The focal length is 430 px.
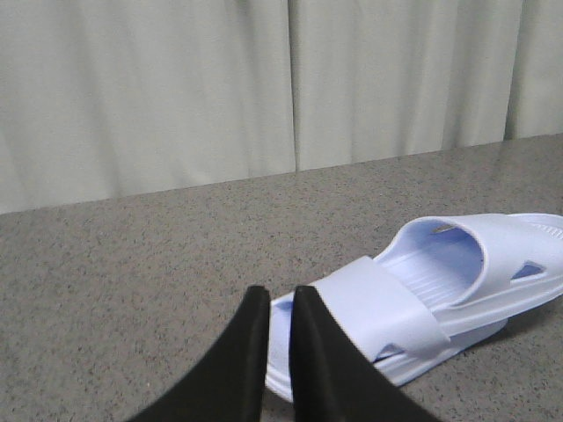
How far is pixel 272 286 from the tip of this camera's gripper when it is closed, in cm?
30.2

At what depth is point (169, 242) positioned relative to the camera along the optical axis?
1.576 feet

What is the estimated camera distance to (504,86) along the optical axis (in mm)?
717

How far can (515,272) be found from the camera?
30.6 cm

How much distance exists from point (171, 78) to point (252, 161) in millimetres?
159

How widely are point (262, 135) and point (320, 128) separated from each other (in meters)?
0.087

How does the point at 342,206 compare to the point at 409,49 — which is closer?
the point at 342,206

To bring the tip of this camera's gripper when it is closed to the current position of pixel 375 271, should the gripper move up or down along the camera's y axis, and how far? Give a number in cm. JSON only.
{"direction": "down", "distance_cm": 2.7}

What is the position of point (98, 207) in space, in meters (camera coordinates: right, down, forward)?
(-0.231, 0.018, 0.548)

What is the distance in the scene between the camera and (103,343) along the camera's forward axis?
35.1cm

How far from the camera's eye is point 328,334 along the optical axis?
0.087 metres

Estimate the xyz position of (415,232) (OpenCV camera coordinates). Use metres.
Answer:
(0.115, 0.034, 0.374)

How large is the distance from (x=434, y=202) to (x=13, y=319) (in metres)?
0.476

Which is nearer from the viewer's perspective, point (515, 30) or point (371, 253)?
point (371, 253)

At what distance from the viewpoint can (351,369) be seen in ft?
0.249

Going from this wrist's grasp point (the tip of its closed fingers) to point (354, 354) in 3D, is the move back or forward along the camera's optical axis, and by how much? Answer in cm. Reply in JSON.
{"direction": "back", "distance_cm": 3.6}

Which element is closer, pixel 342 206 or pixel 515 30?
pixel 342 206

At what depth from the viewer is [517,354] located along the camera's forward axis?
0.341 m

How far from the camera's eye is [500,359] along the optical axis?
0.337 meters

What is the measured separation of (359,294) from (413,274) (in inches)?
2.79

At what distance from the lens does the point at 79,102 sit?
518 mm

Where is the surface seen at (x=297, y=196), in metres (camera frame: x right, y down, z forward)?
(0.021, 0.004, 0.579)

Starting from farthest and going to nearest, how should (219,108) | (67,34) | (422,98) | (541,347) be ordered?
(422,98) > (219,108) > (67,34) > (541,347)

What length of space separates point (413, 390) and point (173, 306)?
21.0 cm

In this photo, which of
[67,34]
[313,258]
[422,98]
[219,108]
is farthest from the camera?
[422,98]

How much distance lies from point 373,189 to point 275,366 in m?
0.358

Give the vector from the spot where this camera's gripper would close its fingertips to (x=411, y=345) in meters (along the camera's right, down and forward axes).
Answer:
(0.087, 0.069, 0.177)
